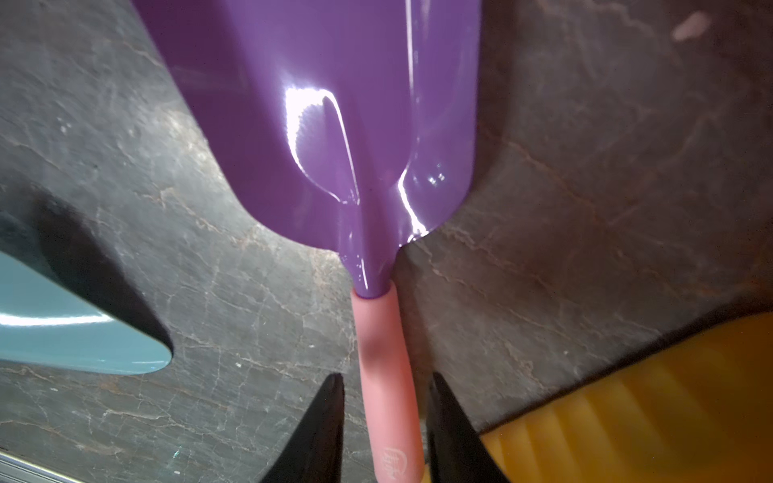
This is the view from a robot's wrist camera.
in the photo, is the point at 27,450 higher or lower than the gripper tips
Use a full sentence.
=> The point at 27,450 is lower in the photo.
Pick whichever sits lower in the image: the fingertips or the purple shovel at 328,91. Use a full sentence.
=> The fingertips are lower in the image.
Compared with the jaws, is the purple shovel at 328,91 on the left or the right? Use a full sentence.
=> The purple shovel at 328,91 lies to the gripper's left.
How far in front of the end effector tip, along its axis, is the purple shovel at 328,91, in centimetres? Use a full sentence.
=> To be level with the purple shovel at 328,91, the gripper must still advance 2.1 centimetres.
